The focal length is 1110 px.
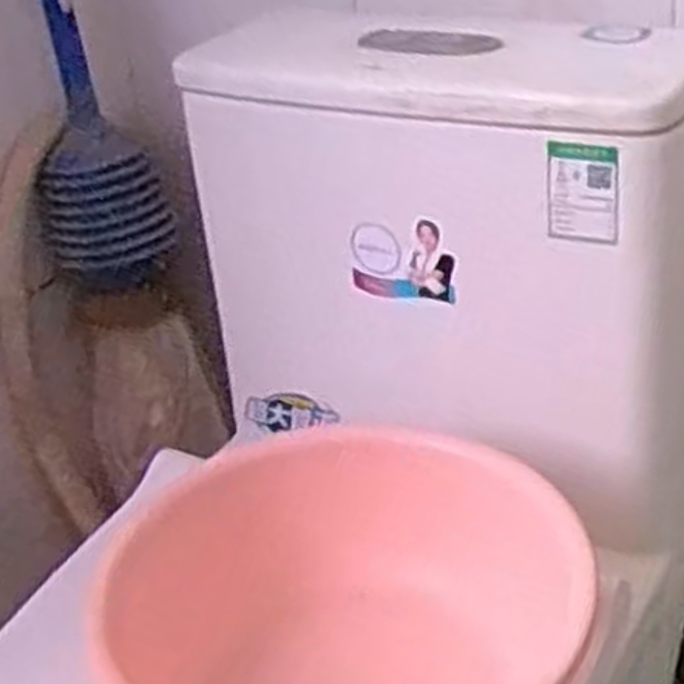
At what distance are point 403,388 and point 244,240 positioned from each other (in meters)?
0.176

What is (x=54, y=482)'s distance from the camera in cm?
127.8

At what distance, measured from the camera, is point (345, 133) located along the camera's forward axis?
764 mm

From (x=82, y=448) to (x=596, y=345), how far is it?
724mm

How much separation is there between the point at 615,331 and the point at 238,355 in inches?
14.03

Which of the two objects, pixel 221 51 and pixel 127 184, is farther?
pixel 127 184

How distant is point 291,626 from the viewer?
2.462ft

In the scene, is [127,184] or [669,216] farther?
[127,184]

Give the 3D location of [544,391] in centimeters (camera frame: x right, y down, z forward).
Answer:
(13.9, 3.4, 76.7)

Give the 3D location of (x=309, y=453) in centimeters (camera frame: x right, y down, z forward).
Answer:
(-2.1, 7.3, 74.3)

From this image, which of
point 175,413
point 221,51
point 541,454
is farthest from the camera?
point 175,413

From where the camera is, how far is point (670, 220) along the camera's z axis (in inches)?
27.68

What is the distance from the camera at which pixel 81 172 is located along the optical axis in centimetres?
111.2

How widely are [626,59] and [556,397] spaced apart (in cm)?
23.0

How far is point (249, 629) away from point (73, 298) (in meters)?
0.547

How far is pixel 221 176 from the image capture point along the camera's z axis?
868 millimetres

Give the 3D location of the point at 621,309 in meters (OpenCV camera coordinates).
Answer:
(0.179, -0.021, 0.712)

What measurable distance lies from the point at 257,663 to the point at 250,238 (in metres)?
0.331

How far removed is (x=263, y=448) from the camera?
28.74 inches

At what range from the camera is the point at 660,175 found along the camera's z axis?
2.228ft

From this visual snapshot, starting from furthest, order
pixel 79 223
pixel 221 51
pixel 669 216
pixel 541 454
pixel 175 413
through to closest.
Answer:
pixel 175 413 → pixel 79 223 → pixel 221 51 → pixel 541 454 → pixel 669 216

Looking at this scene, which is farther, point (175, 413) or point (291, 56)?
point (175, 413)

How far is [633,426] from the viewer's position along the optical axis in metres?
0.736
